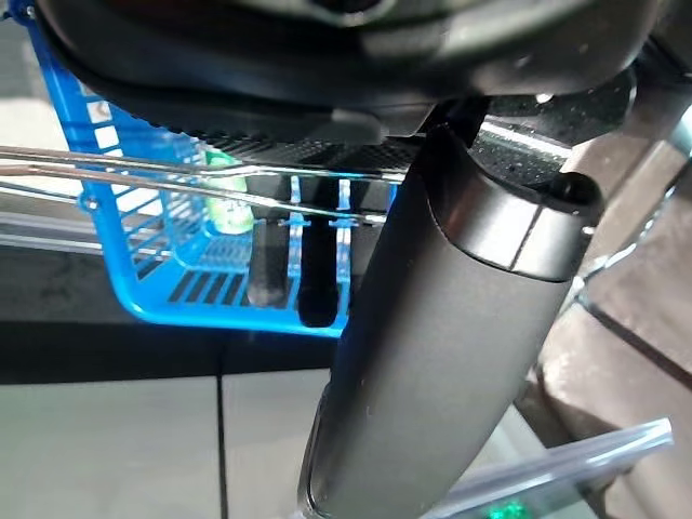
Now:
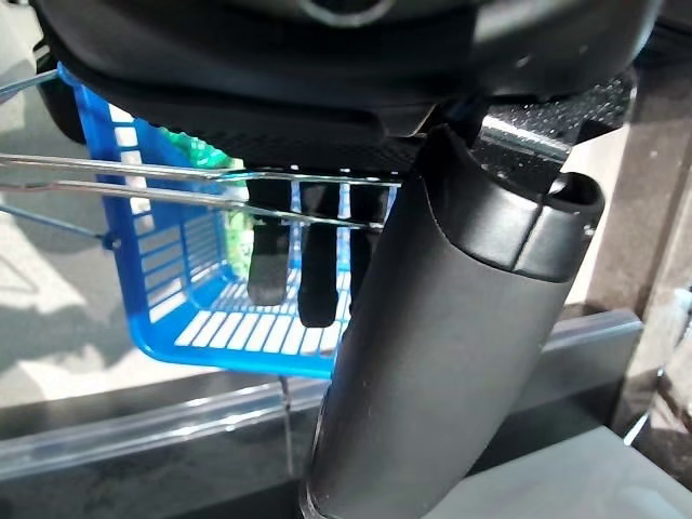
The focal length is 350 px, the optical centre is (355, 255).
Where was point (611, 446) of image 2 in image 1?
hidden
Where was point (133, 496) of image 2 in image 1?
[97, 296]
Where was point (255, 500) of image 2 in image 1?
[200, 331]
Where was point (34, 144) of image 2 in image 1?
out of view
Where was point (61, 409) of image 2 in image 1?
[38, 202]
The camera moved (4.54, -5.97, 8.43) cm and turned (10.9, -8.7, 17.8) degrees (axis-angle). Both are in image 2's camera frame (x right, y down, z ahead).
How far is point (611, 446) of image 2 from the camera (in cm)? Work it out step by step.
In image 1: hidden, so can't triangulate
Depth ≈ 81.1 cm
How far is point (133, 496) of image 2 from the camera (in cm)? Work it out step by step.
In image 1: (97, 296)
Lens distortion: small
Corrected for the turn = (97, 296) rotated by (-10.9, 8.7, -17.8) degrees = (192, 426)
Disparity in y = 426 - 496 = -70 px
Pixels from centre = 426 - 255 = 171 px
Depth = (focal length * move down - pixels from centre * move ahead) / disparity = (350 * (-5.97) - 171 * 8.43) / (-70) = (-2089.5 - 1441.53) / (-70) = -3531.03 / (-70) = 50.4 cm
